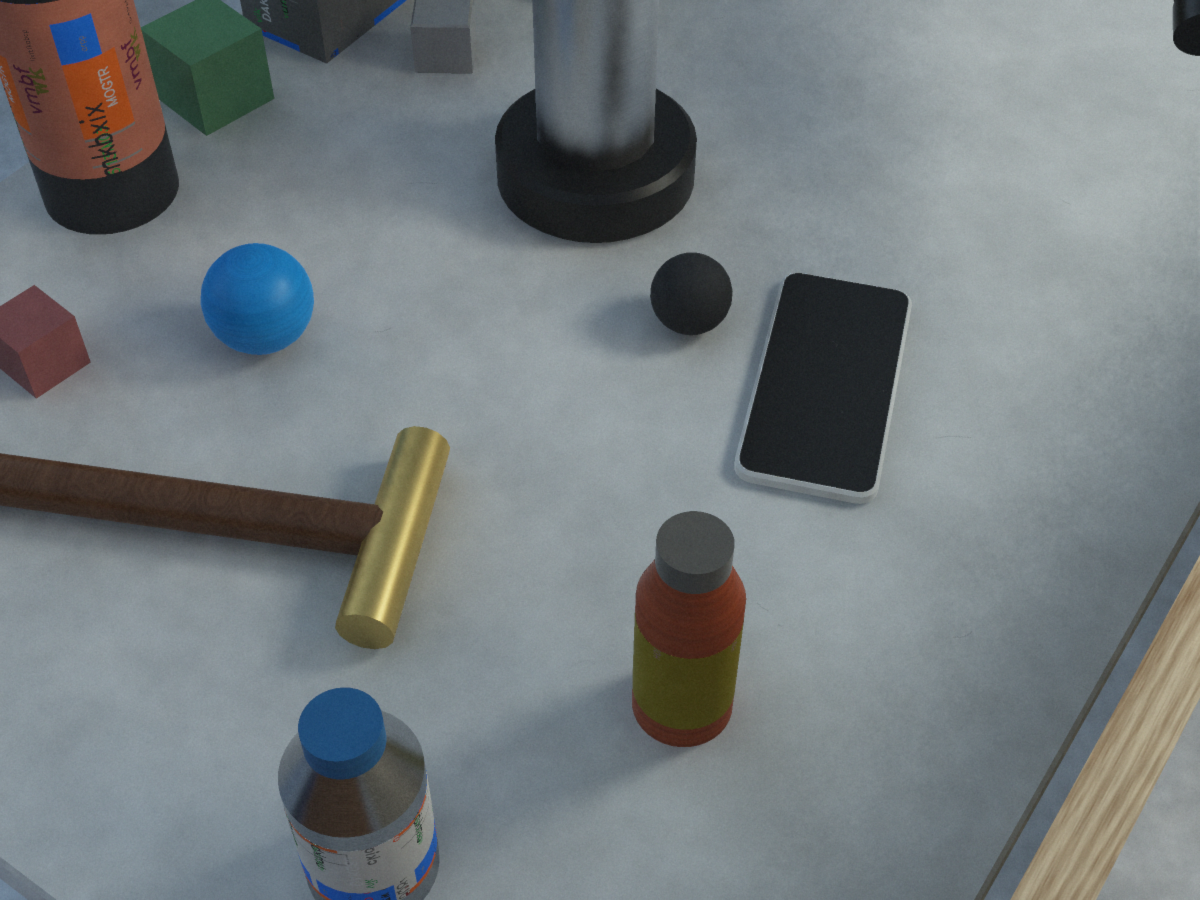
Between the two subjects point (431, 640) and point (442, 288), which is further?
point (442, 288)

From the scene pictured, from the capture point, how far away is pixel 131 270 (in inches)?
34.52

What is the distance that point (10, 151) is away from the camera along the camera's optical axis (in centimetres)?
236.5

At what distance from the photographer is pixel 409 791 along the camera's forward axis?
1.926 ft

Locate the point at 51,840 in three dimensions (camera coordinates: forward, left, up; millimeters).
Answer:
(660, 225, -160)

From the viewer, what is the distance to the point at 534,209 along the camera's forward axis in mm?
883

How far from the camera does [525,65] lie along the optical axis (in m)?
0.995

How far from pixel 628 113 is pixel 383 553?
0.934 ft

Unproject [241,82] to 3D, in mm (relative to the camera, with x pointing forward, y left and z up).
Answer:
(947, 211, 216)

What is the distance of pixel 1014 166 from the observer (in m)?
0.935

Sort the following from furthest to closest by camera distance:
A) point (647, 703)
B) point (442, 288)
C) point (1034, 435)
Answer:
point (442, 288) > point (1034, 435) > point (647, 703)

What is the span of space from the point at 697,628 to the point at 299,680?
194mm

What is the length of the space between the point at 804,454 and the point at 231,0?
2.087 metres

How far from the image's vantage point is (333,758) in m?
0.562

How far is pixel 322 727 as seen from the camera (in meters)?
0.569

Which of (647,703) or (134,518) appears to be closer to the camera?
(647,703)

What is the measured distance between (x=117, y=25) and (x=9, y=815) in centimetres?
39.5
